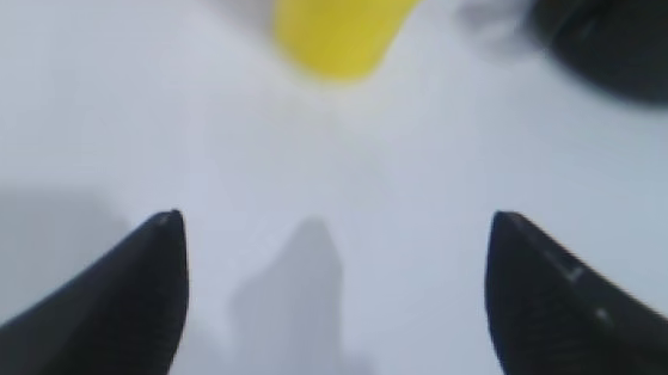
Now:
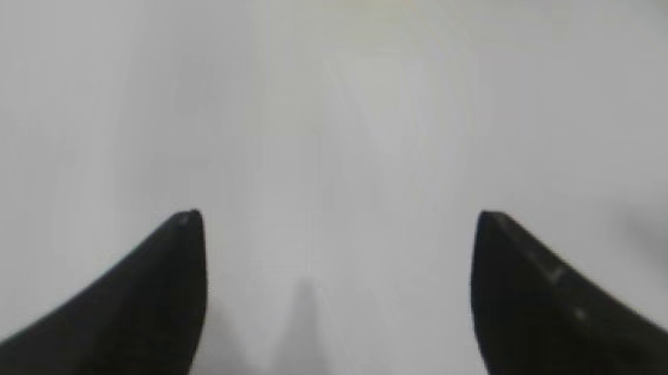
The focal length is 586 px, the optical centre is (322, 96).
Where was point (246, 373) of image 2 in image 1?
out of view
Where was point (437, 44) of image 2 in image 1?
[425, 261]
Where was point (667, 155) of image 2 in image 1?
out of view
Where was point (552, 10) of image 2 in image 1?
[624, 218]
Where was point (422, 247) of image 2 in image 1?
out of view
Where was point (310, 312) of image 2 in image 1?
out of view
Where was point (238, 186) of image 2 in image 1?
out of view
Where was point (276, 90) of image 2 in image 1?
hidden
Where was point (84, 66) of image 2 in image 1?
out of view
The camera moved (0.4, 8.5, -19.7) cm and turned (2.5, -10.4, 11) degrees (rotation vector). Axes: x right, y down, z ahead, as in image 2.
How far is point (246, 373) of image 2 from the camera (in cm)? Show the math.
Same point in image 1: out of view, so can't triangulate
Depth ≈ 26.3 cm
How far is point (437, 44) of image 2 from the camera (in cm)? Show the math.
Same point in image 1: (425, 261)
Lens distortion: small
Without the rotation = (425, 261) rotated by (-2.5, 10.4, -11) degrees = (576, 264)
Disparity in y = 264 - 44 = 220 px
Pixels from centre = 264 - 96 = 168 px
Depth = (focal length · move down - pixels from centre · move ahead) / disparity = (586 · 8.5 - 168 · (-19.7)) / 220 = (4981 - (-3309.6)) / 220 = 8290.6 / 220 = 37.7 cm
